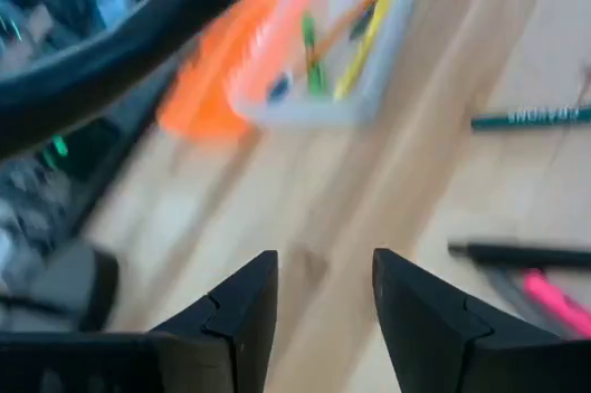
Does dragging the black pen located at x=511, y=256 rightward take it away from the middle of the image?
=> yes
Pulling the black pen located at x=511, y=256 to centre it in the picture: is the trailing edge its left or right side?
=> right
